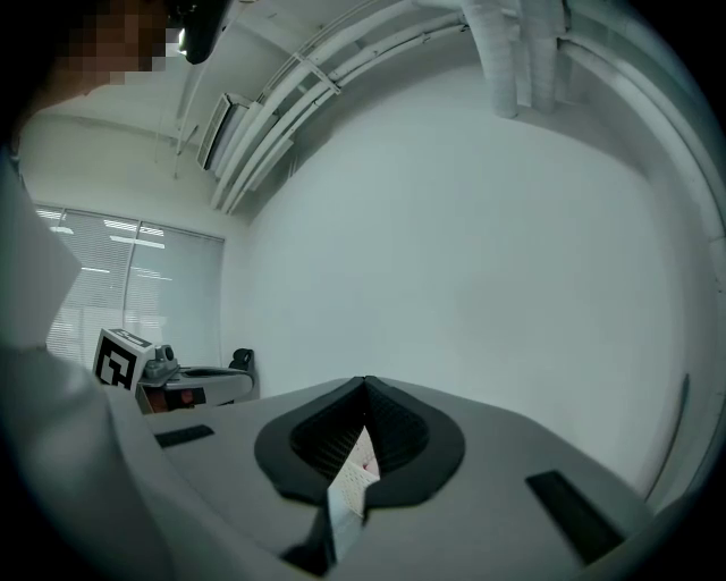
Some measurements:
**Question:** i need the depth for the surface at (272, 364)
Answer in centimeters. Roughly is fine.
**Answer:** about 120 centimeters

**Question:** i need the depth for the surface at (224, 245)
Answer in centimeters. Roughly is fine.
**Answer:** about 171 centimeters

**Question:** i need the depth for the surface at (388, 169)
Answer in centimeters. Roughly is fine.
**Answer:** about 70 centimeters

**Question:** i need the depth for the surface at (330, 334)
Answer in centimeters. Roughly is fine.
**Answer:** about 82 centimeters

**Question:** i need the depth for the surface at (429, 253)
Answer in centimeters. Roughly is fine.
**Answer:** about 57 centimeters

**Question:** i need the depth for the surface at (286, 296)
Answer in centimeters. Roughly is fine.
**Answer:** about 112 centimeters

